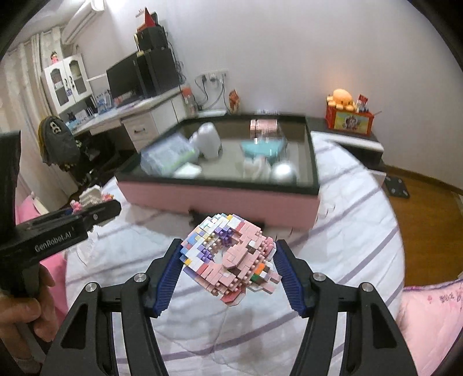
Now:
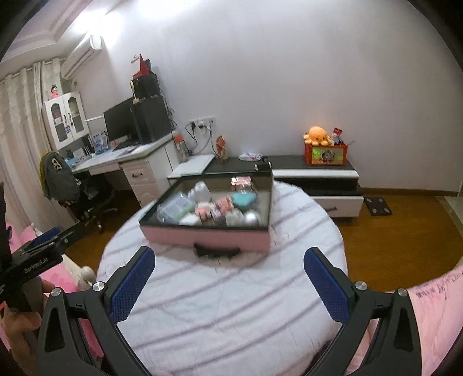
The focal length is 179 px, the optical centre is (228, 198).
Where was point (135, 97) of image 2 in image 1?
[140, 49]
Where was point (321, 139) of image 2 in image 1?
[347, 103]
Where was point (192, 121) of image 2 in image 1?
[203, 74]
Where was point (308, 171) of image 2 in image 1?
[331, 135]
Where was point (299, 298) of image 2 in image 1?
hidden
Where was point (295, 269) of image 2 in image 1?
[348, 261]
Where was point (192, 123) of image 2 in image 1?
[202, 76]
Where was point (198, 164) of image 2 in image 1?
hidden
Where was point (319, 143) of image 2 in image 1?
[344, 107]
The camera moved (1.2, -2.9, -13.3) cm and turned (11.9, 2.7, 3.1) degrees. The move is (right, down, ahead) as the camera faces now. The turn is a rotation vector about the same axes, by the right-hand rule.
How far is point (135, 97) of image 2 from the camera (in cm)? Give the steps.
Same point in image 1: (140, 49)
Lens distortion: too large to triangulate
Depth by eye: about 113.0 cm
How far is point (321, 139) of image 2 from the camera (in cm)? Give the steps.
Same point in image 1: (347, 103)
Lens distortion: too large to triangulate
Depth by eye: about 110.8 cm
